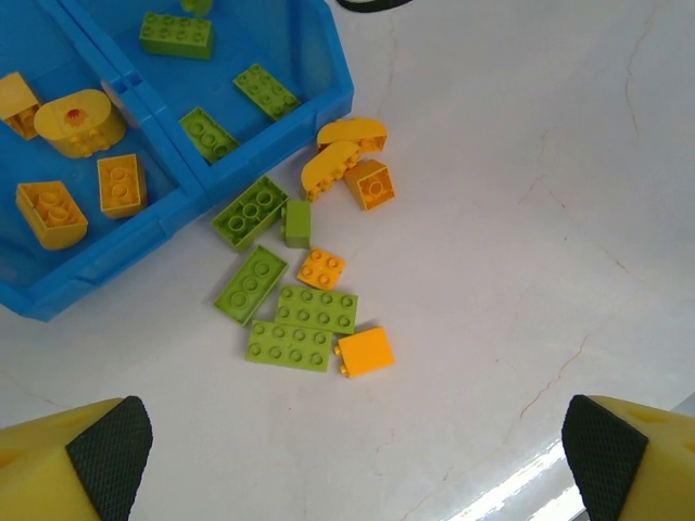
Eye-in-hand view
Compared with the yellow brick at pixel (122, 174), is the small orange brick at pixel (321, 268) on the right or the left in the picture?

right

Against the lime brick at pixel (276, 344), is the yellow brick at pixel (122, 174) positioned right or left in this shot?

left

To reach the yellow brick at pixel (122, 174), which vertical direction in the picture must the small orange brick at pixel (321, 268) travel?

up

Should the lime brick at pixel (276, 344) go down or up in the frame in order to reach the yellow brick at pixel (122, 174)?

up

